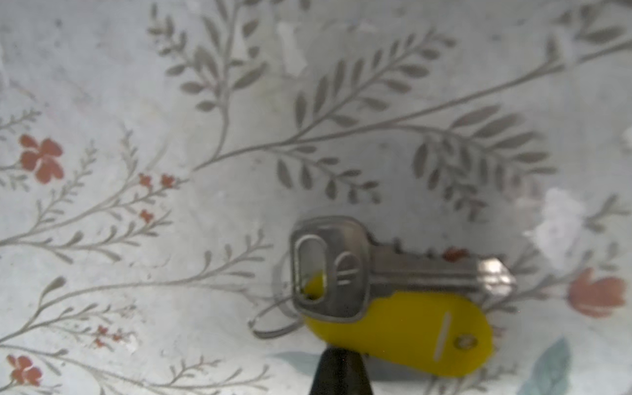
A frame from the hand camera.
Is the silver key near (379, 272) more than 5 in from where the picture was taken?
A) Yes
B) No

B) No

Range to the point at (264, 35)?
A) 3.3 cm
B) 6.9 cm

B) 6.9 cm

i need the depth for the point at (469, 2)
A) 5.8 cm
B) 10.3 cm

A) 5.8 cm

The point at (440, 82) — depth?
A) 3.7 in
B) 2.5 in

B) 2.5 in

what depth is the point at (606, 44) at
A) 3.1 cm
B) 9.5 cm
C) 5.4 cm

C) 5.4 cm

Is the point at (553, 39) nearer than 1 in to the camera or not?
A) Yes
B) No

B) No

